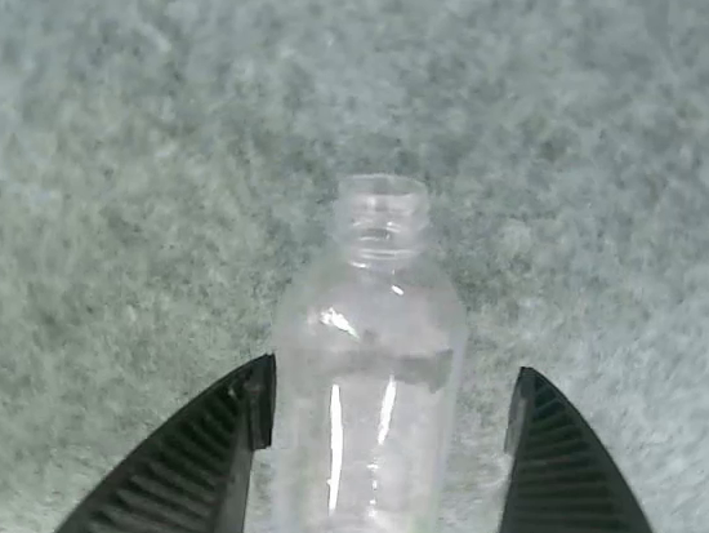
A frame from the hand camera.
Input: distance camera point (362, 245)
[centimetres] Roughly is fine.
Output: Approx. 14 centimetres.
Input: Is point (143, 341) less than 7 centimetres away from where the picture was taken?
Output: No.
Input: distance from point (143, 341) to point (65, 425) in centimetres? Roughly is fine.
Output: Approx. 4 centimetres.
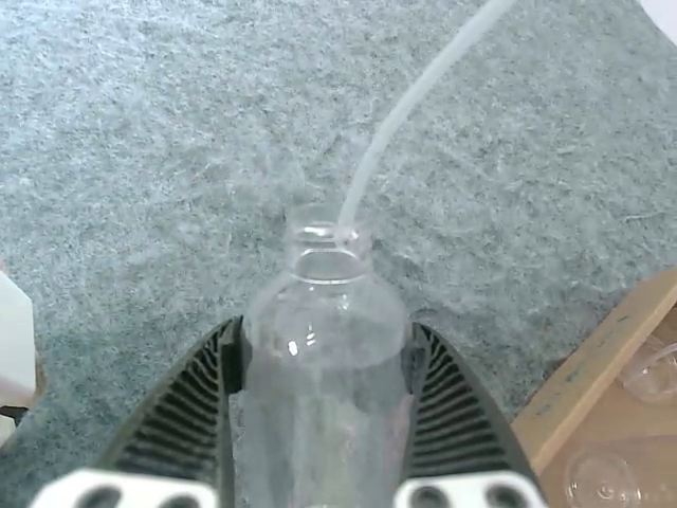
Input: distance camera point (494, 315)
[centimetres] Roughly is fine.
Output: Approx. 25 centimetres.
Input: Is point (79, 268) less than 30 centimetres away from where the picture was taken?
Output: Yes.
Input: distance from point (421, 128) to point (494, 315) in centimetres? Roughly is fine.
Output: Approx. 12 centimetres.
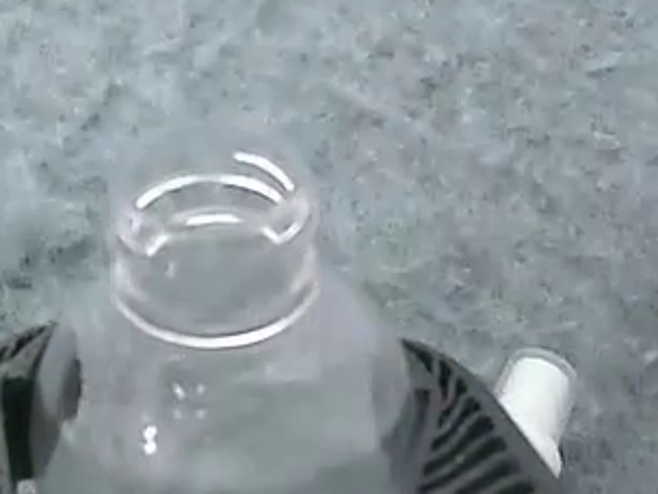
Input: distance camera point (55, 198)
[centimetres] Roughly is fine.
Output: Approx. 25 centimetres.
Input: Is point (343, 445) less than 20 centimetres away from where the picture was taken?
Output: Yes.
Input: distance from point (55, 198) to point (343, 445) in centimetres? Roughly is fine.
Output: Approx. 16 centimetres.
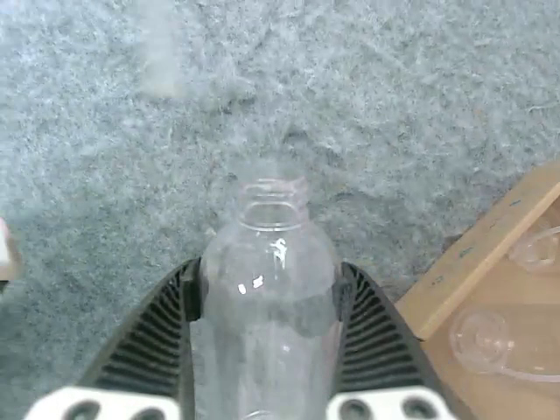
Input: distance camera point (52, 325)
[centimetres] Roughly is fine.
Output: Approx. 20 centimetres.
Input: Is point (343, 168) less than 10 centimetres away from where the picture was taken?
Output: No.
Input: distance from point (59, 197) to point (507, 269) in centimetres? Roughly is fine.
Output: Approx. 26 centimetres.
